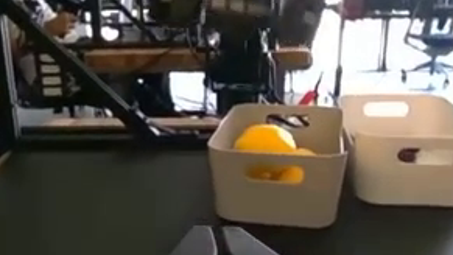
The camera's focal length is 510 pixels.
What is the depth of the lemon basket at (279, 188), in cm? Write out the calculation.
True size ≈ 13.3 cm
Opposite edges: (211, 163), (345, 168)
Size in pixels = sqrt((345 - 211)^2 + (168 - 163)^2) = 134 px
Distance = focal length * true size / size in pixels = 510 * 13.3 / 134 = 50.6 cm
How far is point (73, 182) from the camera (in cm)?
66.5
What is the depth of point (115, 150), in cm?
78.7
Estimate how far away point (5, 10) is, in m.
0.742
